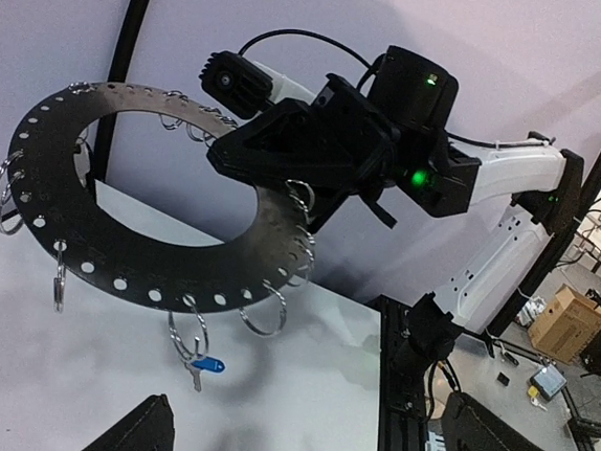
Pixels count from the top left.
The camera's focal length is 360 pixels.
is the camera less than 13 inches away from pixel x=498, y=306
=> no
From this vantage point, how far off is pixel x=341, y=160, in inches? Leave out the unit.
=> 8.1
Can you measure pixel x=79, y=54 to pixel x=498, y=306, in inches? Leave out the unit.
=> 40.5
